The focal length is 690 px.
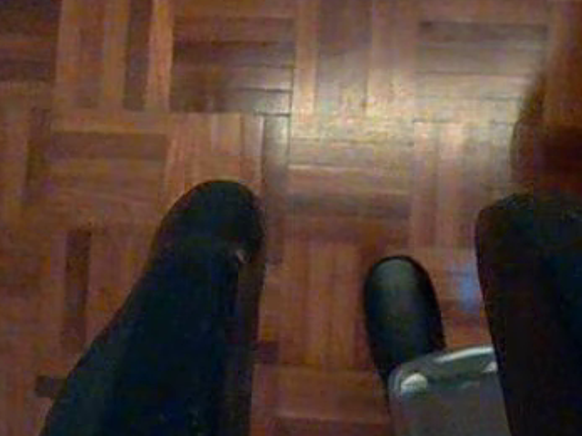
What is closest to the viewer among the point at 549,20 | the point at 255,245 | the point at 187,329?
the point at 187,329

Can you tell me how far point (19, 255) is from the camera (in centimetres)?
72.3

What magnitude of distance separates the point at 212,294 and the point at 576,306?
3.8 cm

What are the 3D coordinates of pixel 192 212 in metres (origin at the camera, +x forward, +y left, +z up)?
(0.092, 0.013, 0.001)

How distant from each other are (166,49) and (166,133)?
0.087 meters

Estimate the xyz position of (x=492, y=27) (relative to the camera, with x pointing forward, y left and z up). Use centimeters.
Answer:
(65.2, -19.9, 18.8)

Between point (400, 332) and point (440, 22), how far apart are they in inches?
12.03

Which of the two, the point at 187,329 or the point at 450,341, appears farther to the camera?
the point at 450,341

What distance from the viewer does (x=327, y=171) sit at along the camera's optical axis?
0.677 m

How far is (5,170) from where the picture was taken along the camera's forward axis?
0.725 meters

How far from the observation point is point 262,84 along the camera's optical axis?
68.4cm

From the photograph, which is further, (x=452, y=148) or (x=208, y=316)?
(x=452, y=148)

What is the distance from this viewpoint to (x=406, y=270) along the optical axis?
651 millimetres

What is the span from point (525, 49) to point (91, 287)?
1.637ft

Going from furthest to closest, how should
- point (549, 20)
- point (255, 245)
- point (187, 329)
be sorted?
point (549, 20)
point (255, 245)
point (187, 329)

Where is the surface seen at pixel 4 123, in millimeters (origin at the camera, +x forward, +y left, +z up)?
(724, 301, 101)

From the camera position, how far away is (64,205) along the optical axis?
716 mm

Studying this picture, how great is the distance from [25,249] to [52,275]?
0.041 metres

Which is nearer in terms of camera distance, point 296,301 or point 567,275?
point 567,275

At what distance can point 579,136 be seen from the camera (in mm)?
643

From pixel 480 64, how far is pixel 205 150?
28.8 centimetres

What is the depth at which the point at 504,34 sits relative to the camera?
650mm

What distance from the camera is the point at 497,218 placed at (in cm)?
9.6
